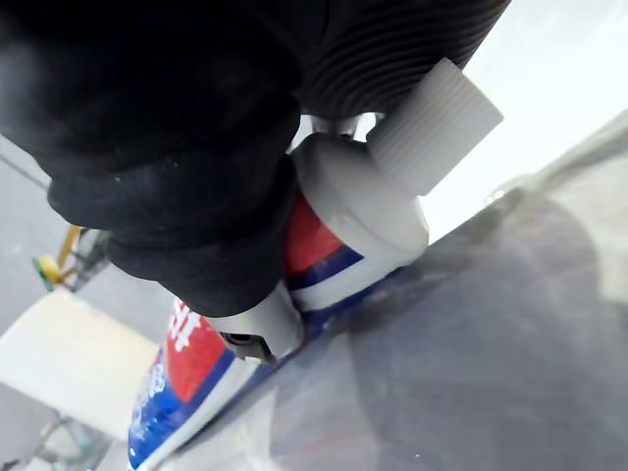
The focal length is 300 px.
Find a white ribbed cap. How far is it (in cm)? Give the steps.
Location: (422, 139)
Edges: (403, 103), (460, 160)
Span in pixels = sqrt((460 - 403)^2 + (160 - 103)^2) = 81 px
Physical span ≈ 2.0 cm
Distance = focal length * physical span / span in pixels = 300 * 2.0 / 81 = 7.4 cm
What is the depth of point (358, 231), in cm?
7.8
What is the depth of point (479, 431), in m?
0.065
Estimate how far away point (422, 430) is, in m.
0.073
